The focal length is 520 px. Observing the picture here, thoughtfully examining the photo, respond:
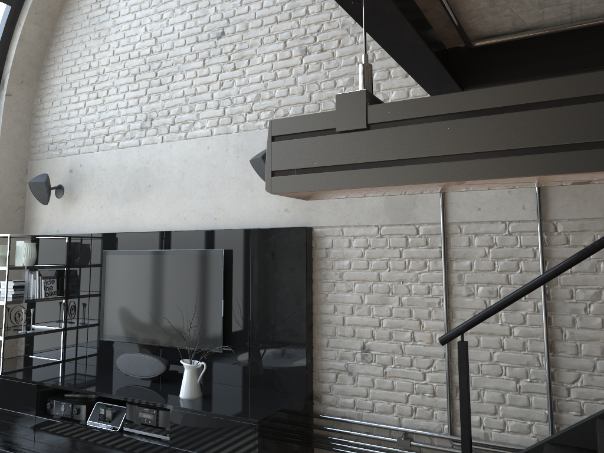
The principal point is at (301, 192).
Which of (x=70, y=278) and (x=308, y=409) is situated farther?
(x=70, y=278)

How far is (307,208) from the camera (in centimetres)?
386

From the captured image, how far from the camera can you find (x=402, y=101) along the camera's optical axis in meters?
0.72

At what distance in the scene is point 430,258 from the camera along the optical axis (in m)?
3.39

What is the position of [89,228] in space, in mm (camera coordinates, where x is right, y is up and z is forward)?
(-2011, -341, 4951)

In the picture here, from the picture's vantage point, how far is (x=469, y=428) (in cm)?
231

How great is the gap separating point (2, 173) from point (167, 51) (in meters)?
2.18

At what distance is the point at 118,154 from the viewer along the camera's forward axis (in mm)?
4865

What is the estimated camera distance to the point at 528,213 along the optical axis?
10.3ft

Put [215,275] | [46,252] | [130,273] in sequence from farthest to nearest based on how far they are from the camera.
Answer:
[46,252] > [130,273] > [215,275]

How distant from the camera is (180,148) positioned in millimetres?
4509

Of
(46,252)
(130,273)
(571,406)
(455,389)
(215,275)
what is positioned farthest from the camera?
(46,252)

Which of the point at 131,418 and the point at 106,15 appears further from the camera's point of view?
the point at 106,15

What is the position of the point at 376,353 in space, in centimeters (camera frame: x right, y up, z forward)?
(50, -108, 350)

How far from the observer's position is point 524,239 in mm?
3130

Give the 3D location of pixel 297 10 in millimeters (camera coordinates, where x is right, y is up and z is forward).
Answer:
(-35, 1420, 4080)

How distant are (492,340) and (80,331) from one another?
11.7 feet

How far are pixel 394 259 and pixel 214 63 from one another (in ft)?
7.40

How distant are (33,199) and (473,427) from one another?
15.2 ft

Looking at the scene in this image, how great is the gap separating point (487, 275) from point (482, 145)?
9.06 feet

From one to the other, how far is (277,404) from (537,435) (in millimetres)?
1563

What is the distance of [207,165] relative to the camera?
171 inches
